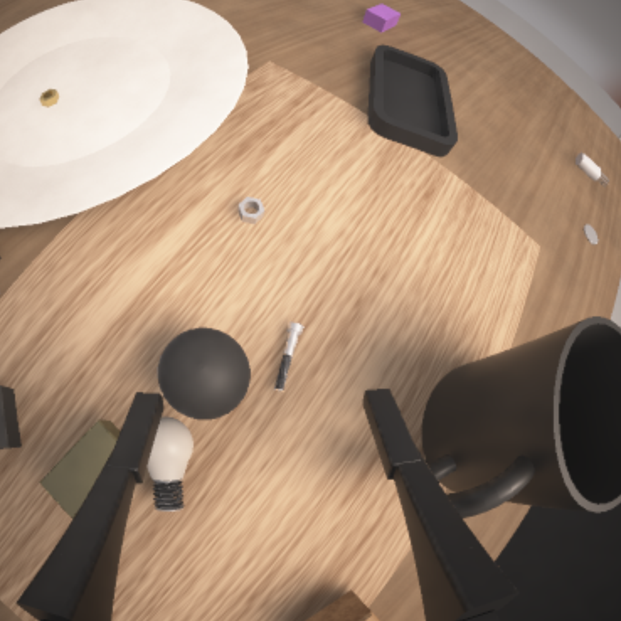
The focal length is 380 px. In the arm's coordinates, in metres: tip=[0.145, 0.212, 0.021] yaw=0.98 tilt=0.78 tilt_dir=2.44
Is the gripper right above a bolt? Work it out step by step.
Bolt: pixel (288, 354)
Going straight down, the gripper lands at: (252, 407)
Offset right in the picture ≈ 0.017 m
Offset up in the picture ≈ 0.025 m
Picture right, in the arm's axes = (cos(yaw), sin(yaw)) = (cos(0.98), sin(0.98)) = (0.557, 0.830)
Picture up, in the arm's axes = (-sin(yaw), cos(yaw)) = (-0.830, 0.557)
Move = offset right × picture right + offset up × picture up = 0.017 × (0.557, 0.830) + 0.025 × (-0.830, 0.557) = (-0.011, 0.028) m
New position = tip + move = (0.145, 0.212) + (-0.011, 0.028) = (0.134, 0.240) m
Length of the move = √((-0.011)² + 0.028²) = 0.030 m
Lined up (within 0.02 m)? 0.030 ≥ 0.02, so no
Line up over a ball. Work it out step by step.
Ball: pixel (204, 374)
Going straight down, the gripper lands at: (252, 407)
Offset right in the picture ≈ -0.022 m
Offset up in the picture ≈ 0.011 m
Picture right, in the arm's axes = (cos(yaw), sin(yaw)) = (cos(0.98), sin(0.98)) = (0.557, 0.830)
Picture up, in the arm's axes = (-sin(yaw), cos(yaw)) = (-0.830, 0.557)
Move = offset right × picture right + offset up × picture up = -0.022 × (0.557, 0.830) + 0.011 × (-0.830, 0.557) = (-0.021, -0.012) m
New position = tip + move = (0.145, 0.212) + (-0.021, -0.012) = (0.124, 0.200) m
Length of the move = √((-0.021)² + (-0.012)²) = 0.024 m
Lined up to begin with (within 0.02 m)? 0.024 ≥ 0.02, so no
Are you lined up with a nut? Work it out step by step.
Nut: pixel (253, 204)
Going straight down, the gripper lands at: (252, 407)
Offset right in the picture ≈ 0.000 m
Offset up in the picture ≈ 0.110 m
Picture right, in the arm's axes = (cos(yaw), sin(yaw)) = (cos(0.98), sin(0.98)) = (0.557, 0.830)
Picture up, in the arm's axes = (-sin(yaw), cos(yaw)) = (-0.830, 0.557)
Move = offset right × picture right + offset up × picture up = 0.000 × (0.557, 0.830) + 0.110 × (-0.830, 0.557) = (-0.091, 0.061) m
New position = tip + move = (0.145, 0.212) + (-0.091, 0.061) = (0.054, 0.273) m
Length of the move = √((-0.091)² + 0.061²) = 0.110 m
Lined up (within 0.02 m)? 0.110 ≥ 0.02, so no
